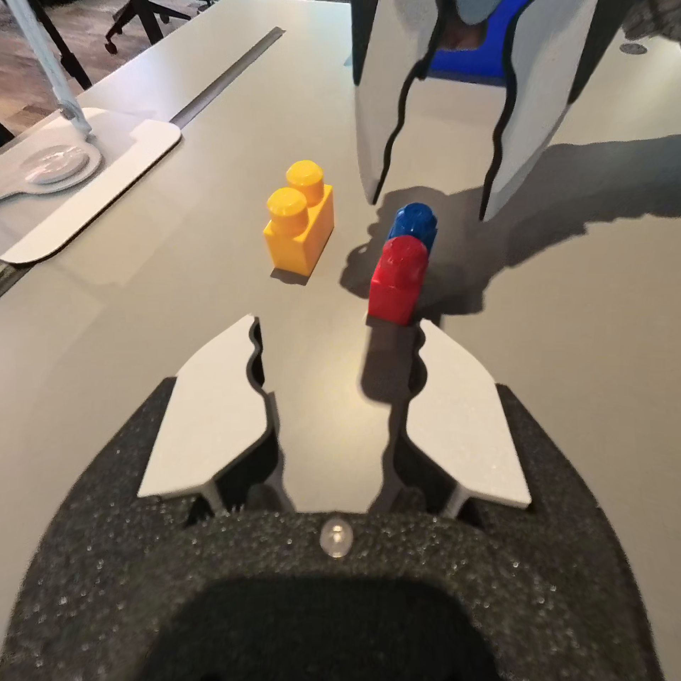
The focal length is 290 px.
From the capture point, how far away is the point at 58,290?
0.758ft

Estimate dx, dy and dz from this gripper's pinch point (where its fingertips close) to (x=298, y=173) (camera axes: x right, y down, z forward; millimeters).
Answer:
(-29, -109, 59)

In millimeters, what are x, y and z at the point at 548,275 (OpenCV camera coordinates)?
(166, -52, 228)

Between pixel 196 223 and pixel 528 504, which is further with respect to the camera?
pixel 196 223

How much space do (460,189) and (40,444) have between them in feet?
1.254

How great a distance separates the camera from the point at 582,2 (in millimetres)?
106

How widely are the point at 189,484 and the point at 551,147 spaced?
430mm

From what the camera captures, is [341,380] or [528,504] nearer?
[528,504]

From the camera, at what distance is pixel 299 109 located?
354mm

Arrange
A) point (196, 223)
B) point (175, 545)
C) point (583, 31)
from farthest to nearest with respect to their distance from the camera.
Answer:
point (196, 223), point (583, 31), point (175, 545)

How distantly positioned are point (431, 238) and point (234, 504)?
18.3cm

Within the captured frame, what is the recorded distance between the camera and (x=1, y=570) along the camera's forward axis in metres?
0.147

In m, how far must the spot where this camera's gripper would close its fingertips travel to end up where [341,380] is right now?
0.060

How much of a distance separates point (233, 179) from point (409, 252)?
0.744ft

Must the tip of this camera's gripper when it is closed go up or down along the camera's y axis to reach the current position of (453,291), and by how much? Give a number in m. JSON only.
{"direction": "up", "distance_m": 0.028}

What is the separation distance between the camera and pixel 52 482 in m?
0.166

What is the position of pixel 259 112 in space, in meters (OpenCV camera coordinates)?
(-0.100, -0.280, 0.352)

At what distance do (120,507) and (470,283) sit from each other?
237mm

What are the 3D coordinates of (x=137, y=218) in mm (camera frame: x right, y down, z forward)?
(-191, -115, 269)

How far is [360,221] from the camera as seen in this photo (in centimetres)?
26.1

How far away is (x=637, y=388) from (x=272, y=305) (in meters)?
0.254

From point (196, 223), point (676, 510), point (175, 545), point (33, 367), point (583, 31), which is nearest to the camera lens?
point (175, 545)

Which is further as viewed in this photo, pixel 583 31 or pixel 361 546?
pixel 583 31

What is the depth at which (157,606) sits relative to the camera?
0.136 feet

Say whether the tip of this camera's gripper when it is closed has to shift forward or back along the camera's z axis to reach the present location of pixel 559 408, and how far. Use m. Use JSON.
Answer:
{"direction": "forward", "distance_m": 0.037}

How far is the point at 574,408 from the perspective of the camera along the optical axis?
0.180 metres

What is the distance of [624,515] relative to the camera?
0.153 m
